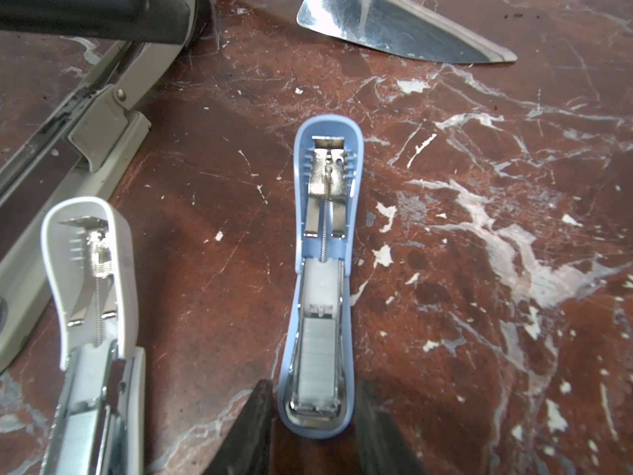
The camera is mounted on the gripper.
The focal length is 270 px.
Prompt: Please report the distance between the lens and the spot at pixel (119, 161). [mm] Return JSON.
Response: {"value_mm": 155}

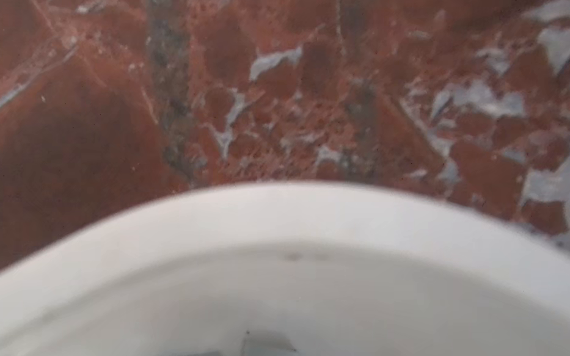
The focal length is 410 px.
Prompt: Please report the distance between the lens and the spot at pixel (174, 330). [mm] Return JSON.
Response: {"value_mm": 92}

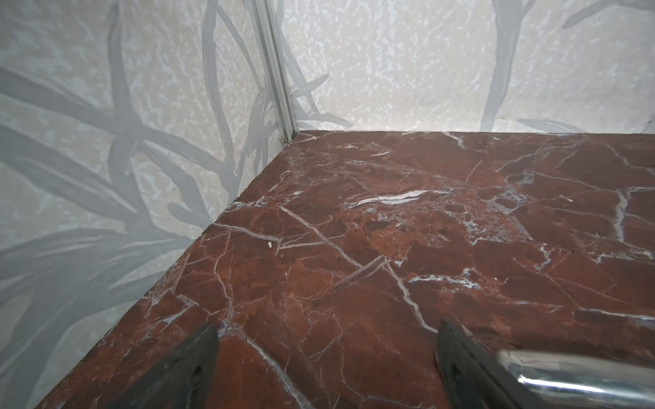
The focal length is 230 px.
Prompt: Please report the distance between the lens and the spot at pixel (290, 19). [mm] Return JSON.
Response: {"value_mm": 418}

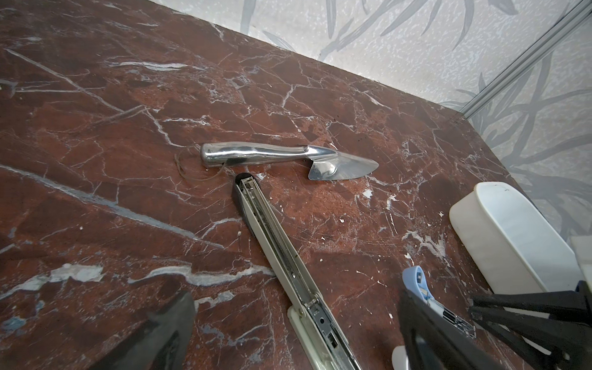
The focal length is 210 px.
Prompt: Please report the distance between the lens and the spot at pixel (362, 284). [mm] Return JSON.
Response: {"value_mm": 246}

